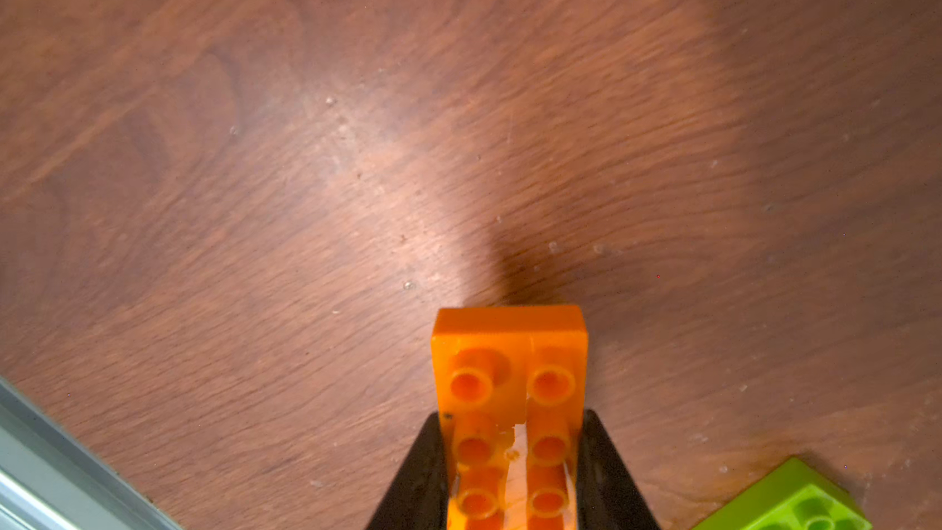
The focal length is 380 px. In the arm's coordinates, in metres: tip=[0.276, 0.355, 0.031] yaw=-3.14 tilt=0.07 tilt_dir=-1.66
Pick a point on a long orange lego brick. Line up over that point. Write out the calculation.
Long orange lego brick: at (510, 357)
Where the gripper would land: (520, 435)
Error right in the image ≈ -0.003 m
Error up in the image ≈ 0.028 m
Image right, in the arm's axes = (cos(yaw), sin(yaw)) = (cos(-3.14), sin(-3.14)) = (-1.000, -0.002)
Image up, in the arm's axes = (-sin(yaw), cos(yaw)) = (0.002, -1.000)
Move = error right × image right + error up × image up = -0.003 × (-1.000, -0.002) + 0.028 × (0.002, -1.000) = (0.003, -0.028) m
Target = tip + move = (0.276, 0.355) + (0.003, -0.028) = (0.279, 0.327) m
Distance to move = √(0.003² + (-0.028)²) = 0.028 m
Lined up before moving (within 0.02 m)? 0.028 ≥ 0.02, so no
